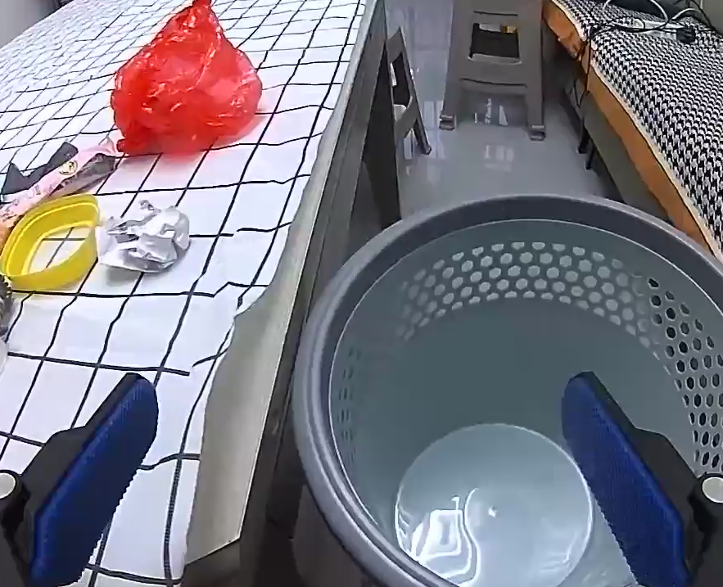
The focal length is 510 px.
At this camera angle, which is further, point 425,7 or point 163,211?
point 425,7

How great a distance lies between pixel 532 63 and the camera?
1.45 m

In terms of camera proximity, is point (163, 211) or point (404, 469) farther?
point (404, 469)

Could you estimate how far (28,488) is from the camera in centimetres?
6.6

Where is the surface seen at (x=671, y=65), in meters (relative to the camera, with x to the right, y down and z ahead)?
(0.768, -0.544, 0.976)

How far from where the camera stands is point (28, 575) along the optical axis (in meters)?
0.05

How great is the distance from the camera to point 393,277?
304 mm

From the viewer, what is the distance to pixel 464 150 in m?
1.60

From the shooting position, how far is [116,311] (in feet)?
0.80

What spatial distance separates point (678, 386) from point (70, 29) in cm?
103.9

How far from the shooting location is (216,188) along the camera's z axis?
309 mm

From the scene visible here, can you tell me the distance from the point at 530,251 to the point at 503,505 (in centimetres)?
23.3

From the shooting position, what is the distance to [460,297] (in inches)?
13.88

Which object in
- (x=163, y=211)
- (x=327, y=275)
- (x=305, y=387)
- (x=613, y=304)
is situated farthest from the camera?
(x=613, y=304)

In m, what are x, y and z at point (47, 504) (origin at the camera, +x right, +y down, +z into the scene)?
(-0.050, 0.035, 0.064)

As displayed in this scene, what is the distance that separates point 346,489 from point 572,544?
0.30 meters

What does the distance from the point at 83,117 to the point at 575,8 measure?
57.45 inches
